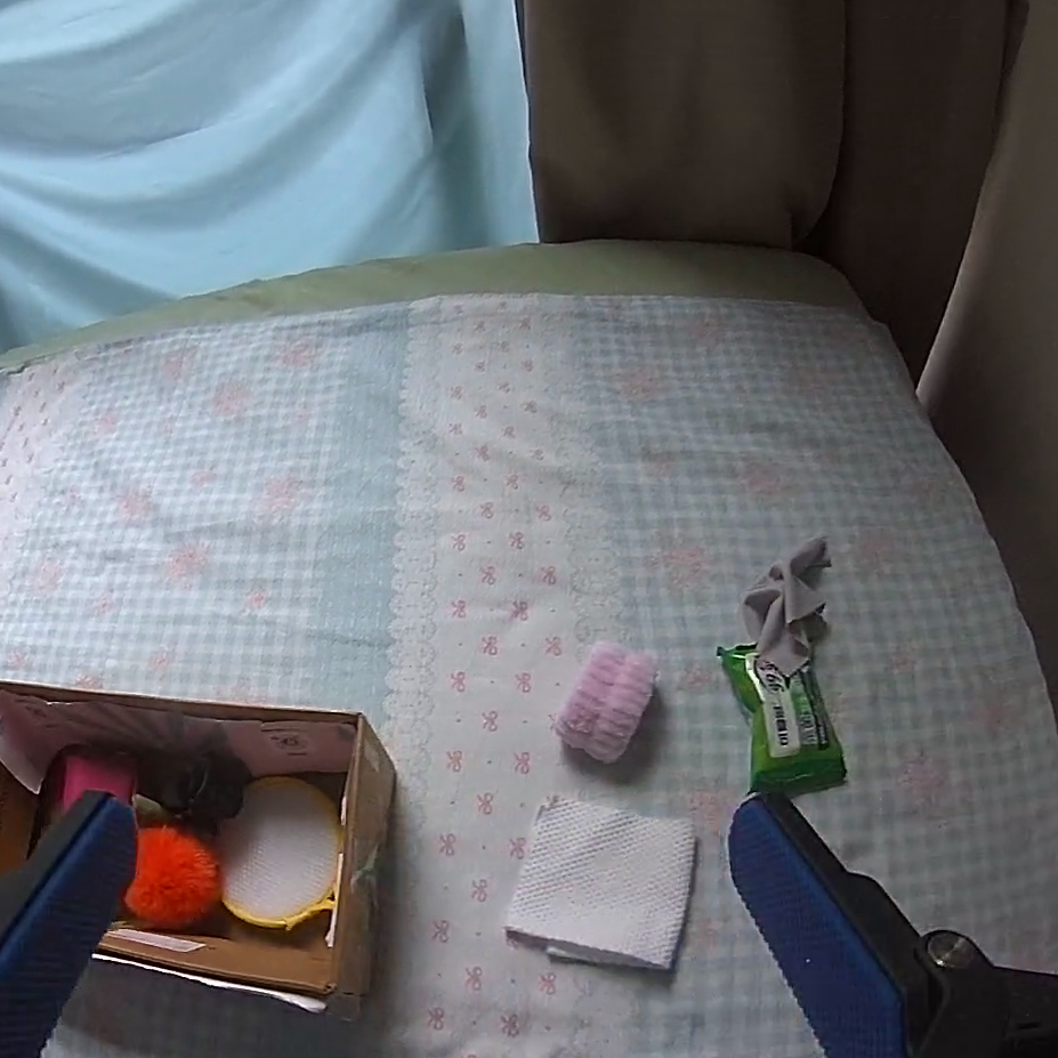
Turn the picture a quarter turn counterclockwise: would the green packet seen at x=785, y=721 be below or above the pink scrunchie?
above
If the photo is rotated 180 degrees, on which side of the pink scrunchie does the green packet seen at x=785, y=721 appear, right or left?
left
